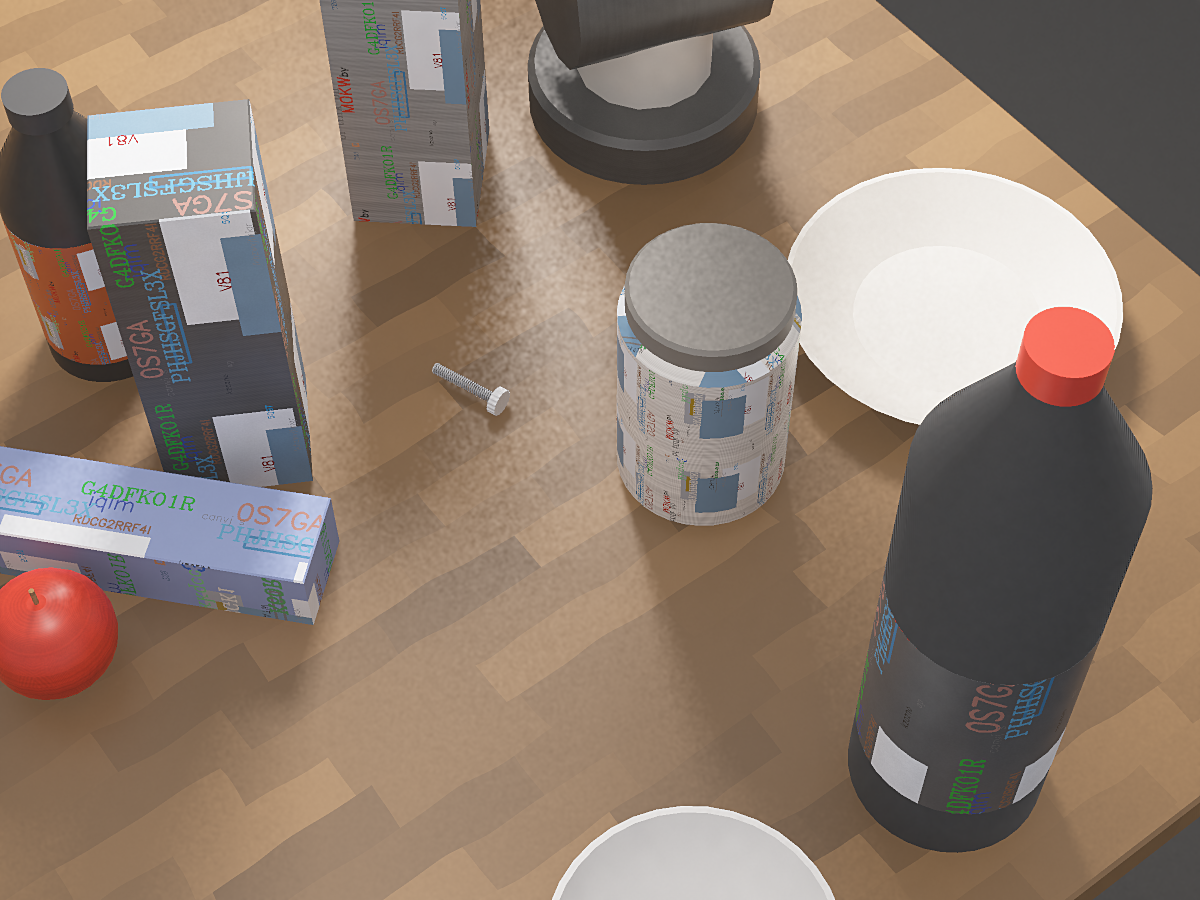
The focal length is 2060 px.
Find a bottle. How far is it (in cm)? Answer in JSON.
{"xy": [56, 225], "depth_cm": 96.3}
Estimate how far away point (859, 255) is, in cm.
109.8
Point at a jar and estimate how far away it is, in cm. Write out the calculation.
Location: (706, 372)
Opposite edges: (617, 374), (794, 374)
Size in pixels = 794 - 617 = 177 px
Physical size ≈ 8.1 cm
Distance from the camera = focal length × physical size / size in pixels = 2060 × 8.1 / 177 = 94.3 cm
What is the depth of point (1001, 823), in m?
0.90
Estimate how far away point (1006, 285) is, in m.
1.09
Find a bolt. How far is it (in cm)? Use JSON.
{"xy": [492, 398], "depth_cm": 103.9}
